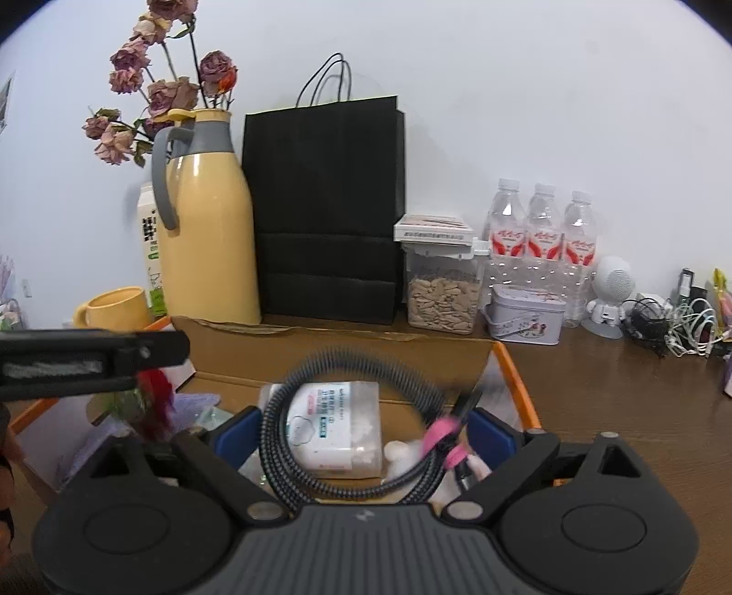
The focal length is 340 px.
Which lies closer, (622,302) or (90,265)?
(622,302)

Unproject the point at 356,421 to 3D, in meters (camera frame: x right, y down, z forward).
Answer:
(-0.007, 0.058, 0.211)

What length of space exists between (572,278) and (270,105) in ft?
1.983

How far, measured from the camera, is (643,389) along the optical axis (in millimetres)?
318

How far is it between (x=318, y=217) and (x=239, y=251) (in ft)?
0.424

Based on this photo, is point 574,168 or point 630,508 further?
point 574,168

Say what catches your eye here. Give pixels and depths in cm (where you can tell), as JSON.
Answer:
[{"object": "tin", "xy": [523, 317], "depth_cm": 42.8}, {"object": "white packet", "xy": [338, 426], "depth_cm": 20.9}, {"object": "yellow jug", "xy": [208, 238], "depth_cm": 37.1}, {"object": "pink tie", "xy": [438, 434]}, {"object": "seed jar", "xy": [441, 284], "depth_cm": 44.5}, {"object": "coiled braided cable", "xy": [273, 435]}]

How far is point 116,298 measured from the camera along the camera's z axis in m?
0.409

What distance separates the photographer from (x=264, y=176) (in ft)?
1.538

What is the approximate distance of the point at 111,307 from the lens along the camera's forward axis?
344 millimetres

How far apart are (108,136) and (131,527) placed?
59.4 cm

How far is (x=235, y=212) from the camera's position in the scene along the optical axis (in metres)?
0.388

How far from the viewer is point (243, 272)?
42.5 centimetres

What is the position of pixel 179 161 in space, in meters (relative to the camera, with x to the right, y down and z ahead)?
(-0.231, -0.208, 0.334)

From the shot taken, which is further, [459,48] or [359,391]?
[459,48]

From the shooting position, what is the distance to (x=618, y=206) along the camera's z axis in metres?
0.443

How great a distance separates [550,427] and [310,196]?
0.424m

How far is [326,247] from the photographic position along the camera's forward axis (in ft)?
1.570
